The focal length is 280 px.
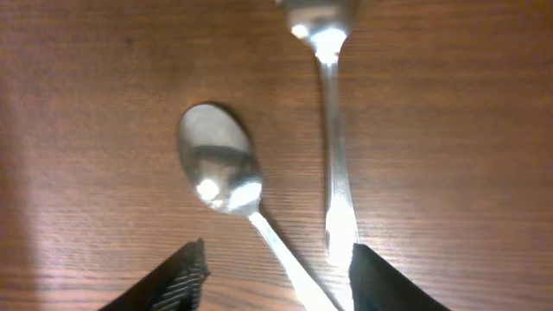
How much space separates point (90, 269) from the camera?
18.8 cm

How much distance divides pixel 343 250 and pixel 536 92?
13.8cm

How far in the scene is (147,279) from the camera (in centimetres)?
6.7

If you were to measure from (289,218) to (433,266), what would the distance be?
0.096 metres

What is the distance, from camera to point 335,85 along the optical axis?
0.154 meters

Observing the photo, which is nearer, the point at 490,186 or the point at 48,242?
the point at 490,186

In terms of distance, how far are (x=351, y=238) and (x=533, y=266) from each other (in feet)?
0.375

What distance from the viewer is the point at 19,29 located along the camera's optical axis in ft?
0.508

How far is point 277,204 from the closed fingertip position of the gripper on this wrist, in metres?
0.076

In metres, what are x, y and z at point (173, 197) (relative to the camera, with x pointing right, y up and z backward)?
(-0.062, -0.027, -0.173)

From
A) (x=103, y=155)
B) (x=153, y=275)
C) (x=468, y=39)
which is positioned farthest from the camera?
(x=103, y=155)

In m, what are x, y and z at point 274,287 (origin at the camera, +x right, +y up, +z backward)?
(0.000, -0.088, -0.184)

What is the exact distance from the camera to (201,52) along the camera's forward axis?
153mm

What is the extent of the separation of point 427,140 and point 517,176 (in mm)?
58

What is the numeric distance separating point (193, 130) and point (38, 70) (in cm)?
9.5

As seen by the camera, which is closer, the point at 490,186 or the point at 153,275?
the point at 153,275

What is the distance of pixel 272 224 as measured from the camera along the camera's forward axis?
0.570ft

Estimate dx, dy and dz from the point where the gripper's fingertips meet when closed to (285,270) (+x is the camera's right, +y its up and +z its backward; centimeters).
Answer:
(0.8, -4.0, -8.6)

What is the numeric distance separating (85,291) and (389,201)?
21.2 cm

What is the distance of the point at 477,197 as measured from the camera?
0.164m

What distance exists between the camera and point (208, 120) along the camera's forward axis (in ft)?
0.528

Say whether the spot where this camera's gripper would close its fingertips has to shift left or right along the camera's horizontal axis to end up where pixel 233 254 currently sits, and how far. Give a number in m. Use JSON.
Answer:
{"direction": "left", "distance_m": 0.026}

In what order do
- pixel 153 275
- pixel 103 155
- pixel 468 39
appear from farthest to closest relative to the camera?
pixel 103 155 > pixel 468 39 > pixel 153 275

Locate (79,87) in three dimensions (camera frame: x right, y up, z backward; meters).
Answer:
(-0.112, 0.039, -0.161)

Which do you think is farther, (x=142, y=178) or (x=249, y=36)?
(x=142, y=178)

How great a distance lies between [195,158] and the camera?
16.6 cm

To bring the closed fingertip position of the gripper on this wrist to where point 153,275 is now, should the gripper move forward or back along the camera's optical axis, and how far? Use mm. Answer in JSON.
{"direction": "back", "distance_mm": 26}
